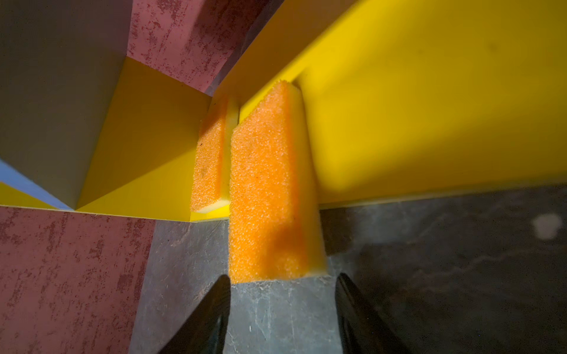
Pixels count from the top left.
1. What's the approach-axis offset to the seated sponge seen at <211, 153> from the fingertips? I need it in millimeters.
140 mm
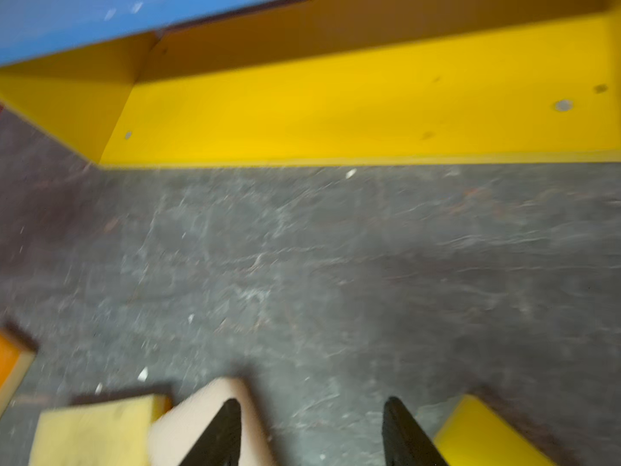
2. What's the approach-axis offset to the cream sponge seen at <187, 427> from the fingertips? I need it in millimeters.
64 mm
